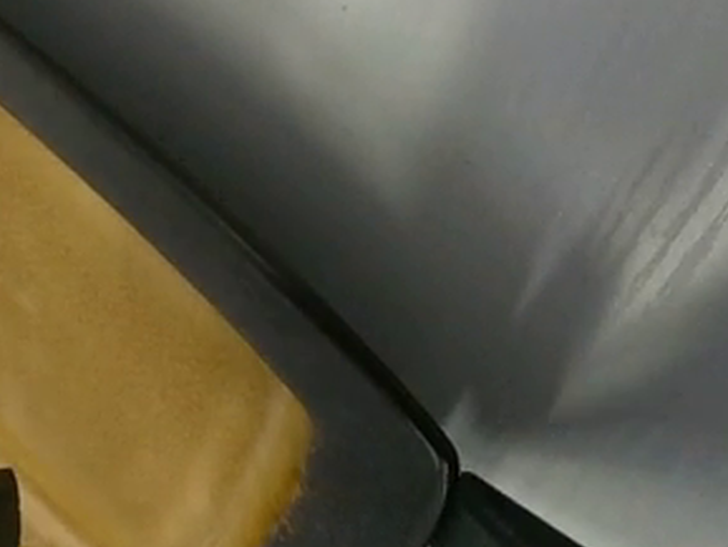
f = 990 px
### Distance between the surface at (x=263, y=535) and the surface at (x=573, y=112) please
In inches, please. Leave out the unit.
3.8

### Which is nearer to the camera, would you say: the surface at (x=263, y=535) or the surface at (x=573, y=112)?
surface at (x=573, y=112)

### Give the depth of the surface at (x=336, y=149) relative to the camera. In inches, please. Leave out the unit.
5.7

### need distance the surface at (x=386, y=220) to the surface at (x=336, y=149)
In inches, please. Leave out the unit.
0.5

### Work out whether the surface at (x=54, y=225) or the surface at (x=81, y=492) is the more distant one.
surface at (x=81, y=492)

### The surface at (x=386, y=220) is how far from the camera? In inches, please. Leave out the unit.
5.7

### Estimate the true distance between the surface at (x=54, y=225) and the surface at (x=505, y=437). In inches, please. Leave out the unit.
3.6

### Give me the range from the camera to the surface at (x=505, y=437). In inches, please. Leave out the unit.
6.0

